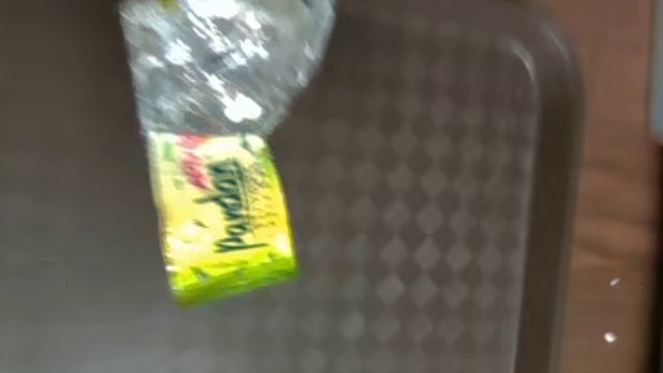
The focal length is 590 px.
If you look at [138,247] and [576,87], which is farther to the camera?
[576,87]

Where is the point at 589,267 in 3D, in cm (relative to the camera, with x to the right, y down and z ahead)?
(13.7, 4.4, 33.4)

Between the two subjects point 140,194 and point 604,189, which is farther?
point 604,189

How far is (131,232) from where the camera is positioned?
24.1 centimetres

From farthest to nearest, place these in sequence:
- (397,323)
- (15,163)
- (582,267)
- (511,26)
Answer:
1. (582,267)
2. (511,26)
3. (397,323)
4. (15,163)

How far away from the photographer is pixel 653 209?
350mm

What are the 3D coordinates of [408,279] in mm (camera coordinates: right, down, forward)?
(36, 46, 291)

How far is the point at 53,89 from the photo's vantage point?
0.754 feet

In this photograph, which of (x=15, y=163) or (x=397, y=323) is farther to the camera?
(x=397, y=323)

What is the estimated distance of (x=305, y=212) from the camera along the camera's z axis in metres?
0.27

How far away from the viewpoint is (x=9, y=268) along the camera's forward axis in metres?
0.22

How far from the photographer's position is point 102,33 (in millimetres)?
237

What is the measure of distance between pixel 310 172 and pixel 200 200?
56 millimetres

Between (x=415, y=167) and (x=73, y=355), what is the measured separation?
0.585 ft

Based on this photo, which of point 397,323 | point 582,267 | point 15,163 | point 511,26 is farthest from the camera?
point 582,267

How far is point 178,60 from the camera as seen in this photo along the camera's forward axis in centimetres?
22.8

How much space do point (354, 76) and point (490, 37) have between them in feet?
0.25

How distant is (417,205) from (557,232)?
84 mm

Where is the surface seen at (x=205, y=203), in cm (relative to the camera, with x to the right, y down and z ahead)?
(-5.3, 0.7, 24.1)

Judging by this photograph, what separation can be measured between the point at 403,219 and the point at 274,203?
67mm

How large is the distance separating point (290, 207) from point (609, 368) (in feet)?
0.67

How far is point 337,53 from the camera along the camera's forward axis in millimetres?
277

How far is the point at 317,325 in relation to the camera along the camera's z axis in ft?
0.90
